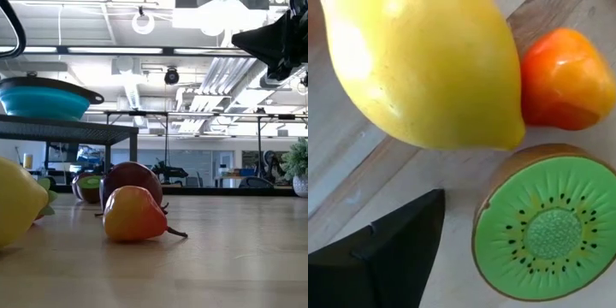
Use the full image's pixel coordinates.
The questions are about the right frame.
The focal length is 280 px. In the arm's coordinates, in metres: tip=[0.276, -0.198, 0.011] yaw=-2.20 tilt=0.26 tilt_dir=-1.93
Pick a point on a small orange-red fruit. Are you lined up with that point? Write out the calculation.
Small orange-red fruit: at (568, 79)
Spot straight below the gripper: (526, 204)
Error right in the picture ≈ 0.002 m
Error up in the picture ≈ 0.048 m
Picture right, in the arm's axes = (cos(yaw), sin(yaw)) = (cos(-2.20), sin(-2.20)) = (-0.589, -0.808)
Picture up, in the arm's axes = (-sin(yaw), cos(yaw)) = (0.808, -0.589)
Move = error right × picture right + error up × picture up = 0.002 × (-0.589, -0.808) + 0.048 × (0.808, -0.589) = (0.038, -0.030) m
Target = tip + move = (0.276, -0.198) + (0.038, -0.030) = (0.314, -0.228) m
Length of the move = √(0.038² + (-0.030)²) = 0.048 m
Lined up (within 0.02 m)? 0.048 ≥ 0.02, so no
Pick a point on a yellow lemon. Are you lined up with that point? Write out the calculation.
Yellow lemon: at (426, 73)
Spot straight below the gripper: (526, 204)
Error right in the picture ≈ -0.034 m
Error up in the picture ≈ 0.050 m
Picture right, in the arm's axes = (cos(yaw), sin(yaw)) = (cos(-2.20), sin(-2.20)) = (-0.589, -0.808)
Picture up, in the arm's axes = (-sin(yaw), cos(yaw)) = (0.808, -0.589)
Move = error right × picture right + error up × picture up = -0.034 × (-0.589, -0.808) + 0.050 × (0.808, -0.589) = (0.060, -0.002) m
Target = tip + move = (0.276, -0.198) + (0.060, -0.002) = (0.336, -0.200) m
Length of the move = √(0.060² + (-0.002)²) = 0.060 m
Lined up (within 0.02 m)? 0.060 ≥ 0.02, so no
